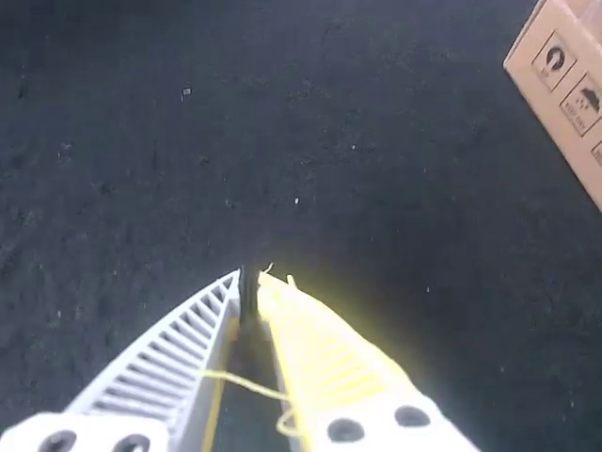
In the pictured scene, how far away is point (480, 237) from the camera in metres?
0.21

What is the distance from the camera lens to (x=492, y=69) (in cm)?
28.4

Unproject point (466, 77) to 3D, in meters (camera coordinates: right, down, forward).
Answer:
(0.114, -0.094, 0.279)

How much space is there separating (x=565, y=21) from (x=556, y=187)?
0.09m

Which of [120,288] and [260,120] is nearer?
[120,288]

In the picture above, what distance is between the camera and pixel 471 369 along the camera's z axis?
7.09 inches

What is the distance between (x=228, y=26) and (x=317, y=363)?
0.880ft

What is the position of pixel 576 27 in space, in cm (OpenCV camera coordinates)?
(14.8, -10.0, 21.9)

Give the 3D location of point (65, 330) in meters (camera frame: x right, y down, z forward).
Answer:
(-0.094, 0.045, 0.180)

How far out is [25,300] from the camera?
0.611 feet

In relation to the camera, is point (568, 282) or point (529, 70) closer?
point (568, 282)

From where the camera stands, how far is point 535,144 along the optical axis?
0.819 feet

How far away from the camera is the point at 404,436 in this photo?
7.3cm

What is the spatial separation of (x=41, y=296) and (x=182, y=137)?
10.7cm

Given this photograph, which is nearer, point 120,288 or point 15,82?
point 120,288

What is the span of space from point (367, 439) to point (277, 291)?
5.4 cm

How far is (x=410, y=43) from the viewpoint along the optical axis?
11.70 inches

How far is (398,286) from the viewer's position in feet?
0.65

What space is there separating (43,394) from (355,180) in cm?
17.1

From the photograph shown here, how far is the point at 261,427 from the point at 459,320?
0.318 ft

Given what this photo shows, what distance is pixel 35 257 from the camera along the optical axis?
19.7 centimetres
